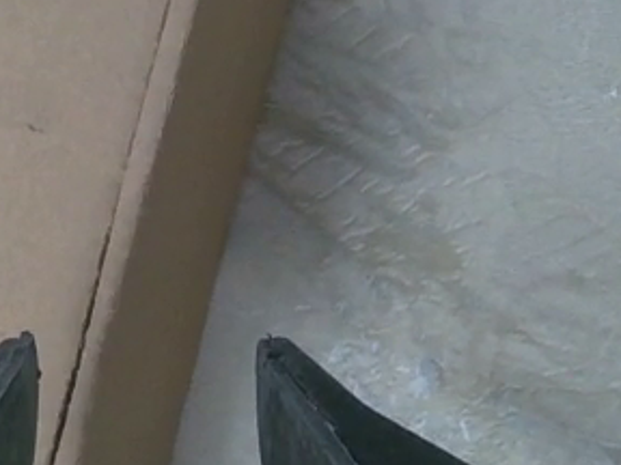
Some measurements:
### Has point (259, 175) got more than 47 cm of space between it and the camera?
no

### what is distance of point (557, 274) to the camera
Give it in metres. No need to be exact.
0.21 m

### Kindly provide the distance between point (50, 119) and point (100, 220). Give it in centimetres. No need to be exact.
2 cm

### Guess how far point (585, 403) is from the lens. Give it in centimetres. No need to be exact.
21 cm

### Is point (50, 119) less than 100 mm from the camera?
no

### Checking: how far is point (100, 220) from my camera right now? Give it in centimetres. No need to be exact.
16 cm

